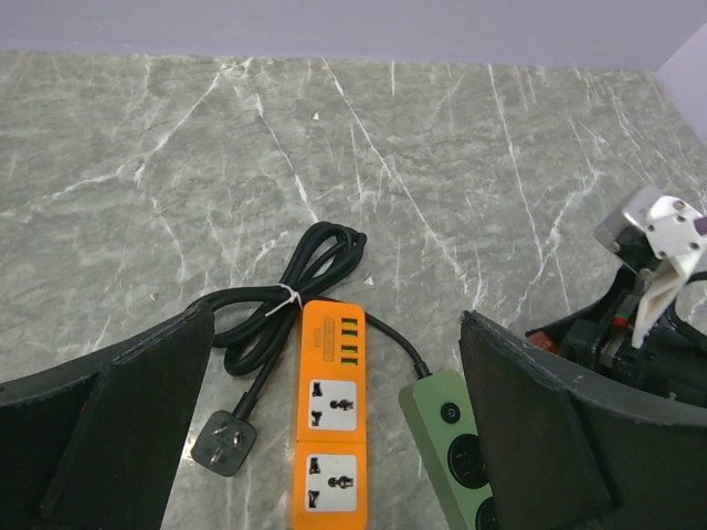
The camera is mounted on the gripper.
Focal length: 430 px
[request] how far sideways is the orange power strip seen at [329, 494] from the tool tip
[reply] Left by 0.8 cm
[request] Which direction and how far sideways to align the fingertips with the green power strip seen at [435, 403]?
[1] right by 6.8 cm [2] left by 6.8 cm
[reply] [1] right by 6.8 cm
[request] What advance is still needed to bring the fingertips level with the green power strip seen at [435, 403]?
[1] 3.1 cm [2] 4.7 cm
[reply] [2] 4.7 cm
